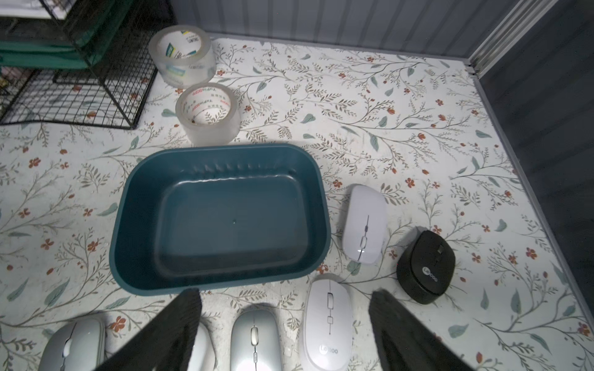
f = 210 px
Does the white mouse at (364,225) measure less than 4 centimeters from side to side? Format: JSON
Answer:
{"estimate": false}
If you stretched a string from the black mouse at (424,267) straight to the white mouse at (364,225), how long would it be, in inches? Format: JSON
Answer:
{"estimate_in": 3.6}
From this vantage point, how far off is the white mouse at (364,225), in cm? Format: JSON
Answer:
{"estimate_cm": 30.1}
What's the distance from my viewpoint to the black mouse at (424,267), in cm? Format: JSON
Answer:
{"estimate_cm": 28.0}
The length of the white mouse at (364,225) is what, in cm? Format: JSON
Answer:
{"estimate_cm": 11.0}
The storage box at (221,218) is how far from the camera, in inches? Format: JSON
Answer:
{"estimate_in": 12.1}
